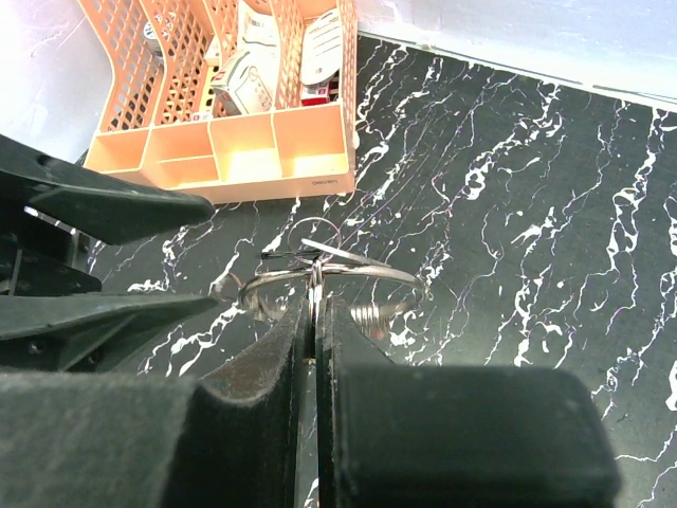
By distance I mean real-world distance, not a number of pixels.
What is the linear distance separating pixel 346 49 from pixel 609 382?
1.555 feet

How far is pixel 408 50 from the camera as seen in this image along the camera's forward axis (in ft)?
1.967

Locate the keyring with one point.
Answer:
(360, 271)

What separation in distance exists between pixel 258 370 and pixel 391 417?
5.2cm

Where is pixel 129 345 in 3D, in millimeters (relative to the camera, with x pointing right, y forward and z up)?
(-110, 218, -46)

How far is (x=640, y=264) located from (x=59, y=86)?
789 millimetres

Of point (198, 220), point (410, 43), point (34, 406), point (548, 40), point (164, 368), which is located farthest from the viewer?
point (410, 43)

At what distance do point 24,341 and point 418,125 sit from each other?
48.1cm

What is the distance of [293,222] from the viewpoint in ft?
1.702

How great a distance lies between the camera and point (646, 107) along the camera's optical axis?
1.590 ft

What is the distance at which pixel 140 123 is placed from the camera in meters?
0.613

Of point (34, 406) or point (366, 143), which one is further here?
point (366, 143)

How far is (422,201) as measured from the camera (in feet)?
1.621

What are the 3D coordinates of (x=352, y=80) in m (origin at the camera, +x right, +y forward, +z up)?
(0.018, 0.562, 0.240)

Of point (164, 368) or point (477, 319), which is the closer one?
point (477, 319)

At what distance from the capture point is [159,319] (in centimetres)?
20.3

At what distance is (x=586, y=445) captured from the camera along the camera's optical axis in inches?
1.48

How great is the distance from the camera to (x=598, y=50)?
0.497 metres
